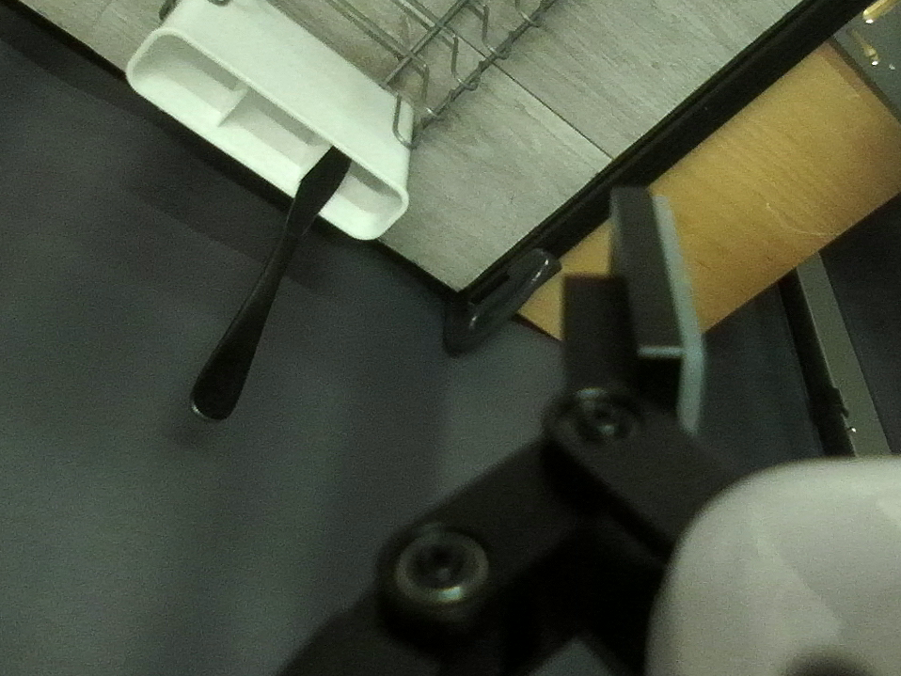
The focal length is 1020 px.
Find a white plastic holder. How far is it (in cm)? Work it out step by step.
Position in the image: (310, 88)
Edge pixels: (166, 18), (409, 199)
Size in the image = sqrt((409 - 166)**2 + (199 - 18)**2) = 303 px
True size ~ 15.2 cm
Distance = focal length * true size / size in the image = 1020 * 15.2 / 303 = 51.2 cm
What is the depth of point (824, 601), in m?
0.071
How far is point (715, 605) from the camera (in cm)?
7.2
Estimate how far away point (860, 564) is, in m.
0.073
